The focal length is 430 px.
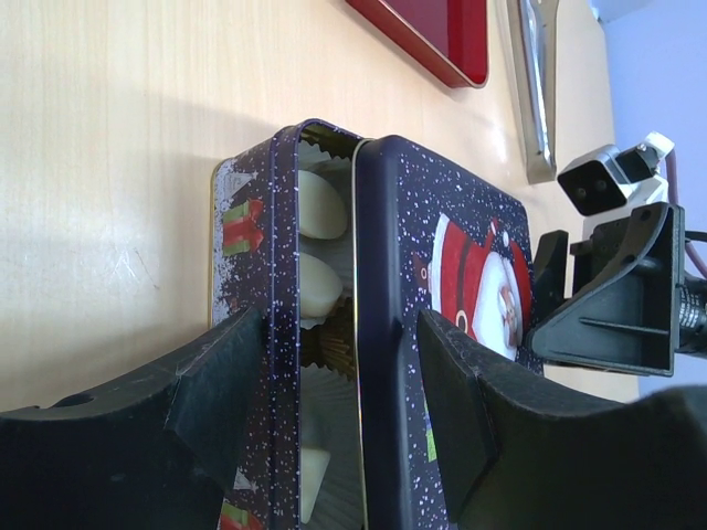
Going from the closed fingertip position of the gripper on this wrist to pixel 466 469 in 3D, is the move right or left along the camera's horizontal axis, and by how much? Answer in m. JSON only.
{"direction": "right", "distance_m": 0.027}

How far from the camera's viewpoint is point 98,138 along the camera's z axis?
0.149 m

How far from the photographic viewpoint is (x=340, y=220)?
16.9 centimetres

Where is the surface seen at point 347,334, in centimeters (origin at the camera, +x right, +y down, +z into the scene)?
(-0.3, 2.3, 16.0)

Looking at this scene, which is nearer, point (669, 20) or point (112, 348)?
point (112, 348)

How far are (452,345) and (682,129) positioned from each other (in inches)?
32.62

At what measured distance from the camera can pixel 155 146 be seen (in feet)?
0.536

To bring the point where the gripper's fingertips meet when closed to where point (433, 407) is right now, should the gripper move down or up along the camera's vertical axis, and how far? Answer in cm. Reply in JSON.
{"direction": "down", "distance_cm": 2.1}

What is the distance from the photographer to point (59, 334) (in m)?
0.135

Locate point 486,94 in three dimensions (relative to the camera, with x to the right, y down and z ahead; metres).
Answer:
(0.116, -0.157, 0.382)

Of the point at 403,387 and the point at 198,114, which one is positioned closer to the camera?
the point at 403,387

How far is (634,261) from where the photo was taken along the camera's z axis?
23.8 centimetres

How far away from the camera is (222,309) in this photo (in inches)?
6.52

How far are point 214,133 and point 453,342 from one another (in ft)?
0.447

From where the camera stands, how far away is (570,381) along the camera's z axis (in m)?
0.472

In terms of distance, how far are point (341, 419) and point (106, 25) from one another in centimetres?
16.5

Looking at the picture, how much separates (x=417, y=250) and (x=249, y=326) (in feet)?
0.226

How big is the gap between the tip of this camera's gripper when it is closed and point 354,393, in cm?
2.8

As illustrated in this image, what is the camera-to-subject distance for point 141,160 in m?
0.159

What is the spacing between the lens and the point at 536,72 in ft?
1.379

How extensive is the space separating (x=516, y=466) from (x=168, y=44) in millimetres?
189

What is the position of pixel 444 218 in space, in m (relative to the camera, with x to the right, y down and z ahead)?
(0.037, -0.022, 0.183)

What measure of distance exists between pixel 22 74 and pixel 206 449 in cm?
13.1

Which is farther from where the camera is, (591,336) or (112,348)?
(591,336)

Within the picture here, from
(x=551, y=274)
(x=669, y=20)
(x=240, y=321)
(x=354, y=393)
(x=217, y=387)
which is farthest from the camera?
(x=669, y=20)

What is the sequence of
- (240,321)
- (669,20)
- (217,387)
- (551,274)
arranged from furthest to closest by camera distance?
(669,20)
(551,274)
(240,321)
(217,387)

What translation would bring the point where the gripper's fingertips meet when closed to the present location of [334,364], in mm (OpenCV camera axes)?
(-3, 19, 11)
